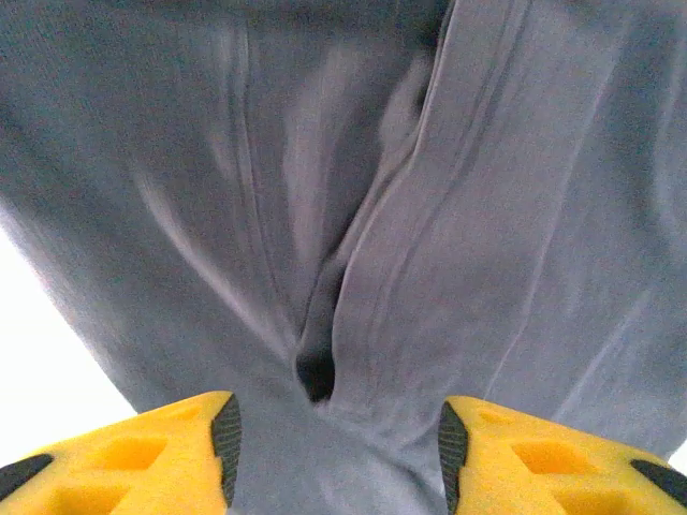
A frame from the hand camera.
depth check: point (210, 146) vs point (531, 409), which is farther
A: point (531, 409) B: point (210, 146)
A: point (531, 409)
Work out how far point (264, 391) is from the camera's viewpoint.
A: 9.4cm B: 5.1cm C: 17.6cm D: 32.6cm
C: 17.6cm
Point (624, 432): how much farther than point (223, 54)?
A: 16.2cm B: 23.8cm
B: 23.8cm
